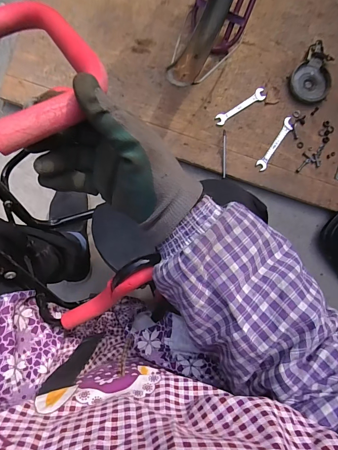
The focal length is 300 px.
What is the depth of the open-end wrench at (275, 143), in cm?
78.3
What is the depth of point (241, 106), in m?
0.78
